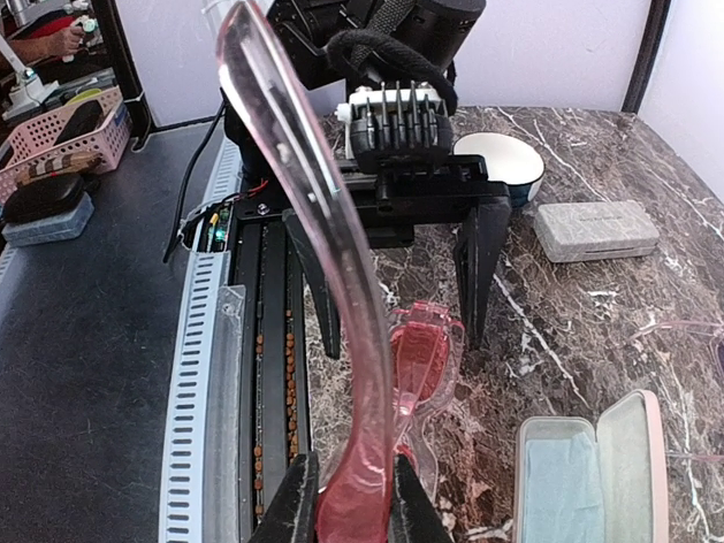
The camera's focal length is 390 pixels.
Input: Which of these is closer to the viewer: the spot at (229, 32) or the spot at (667, 108)?
Output: The spot at (229, 32)
Input: Which of these is closer to the viewer: the spot at (645, 343) or the spot at (523, 191)?
Output: The spot at (645, 343)
Input: Which of these is closer to the viewer: the spot at (398, 120) or the spot at (223, 392)?
Output: The spot at (398, 120)
Input: How far back from the lens is the spot at (487, 410)? [inches]
Output: 12.1 in
